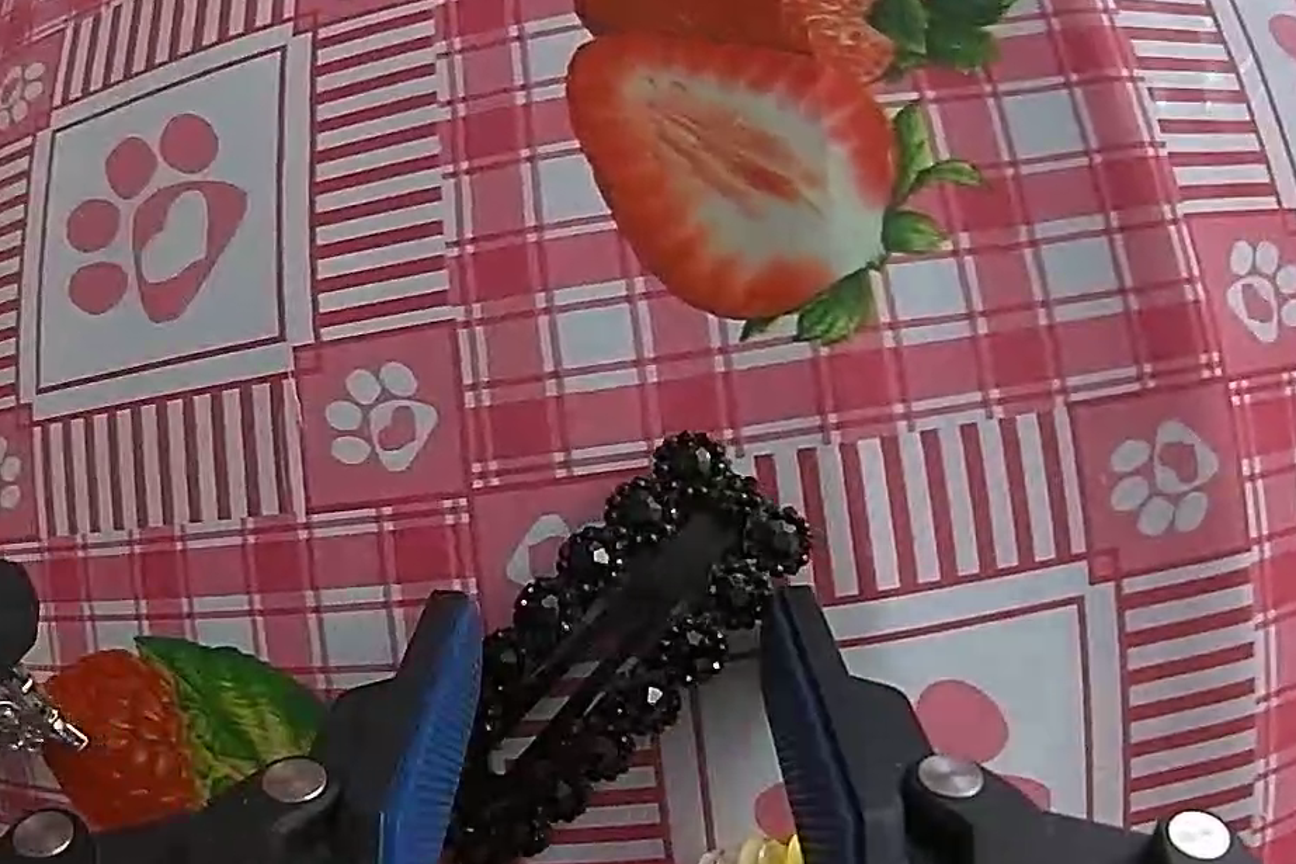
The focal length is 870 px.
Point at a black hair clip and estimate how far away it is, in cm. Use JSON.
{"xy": [657, 592], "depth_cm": 12.1}
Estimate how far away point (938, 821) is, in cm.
7.1
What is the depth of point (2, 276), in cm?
15.8
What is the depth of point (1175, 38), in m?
0.127
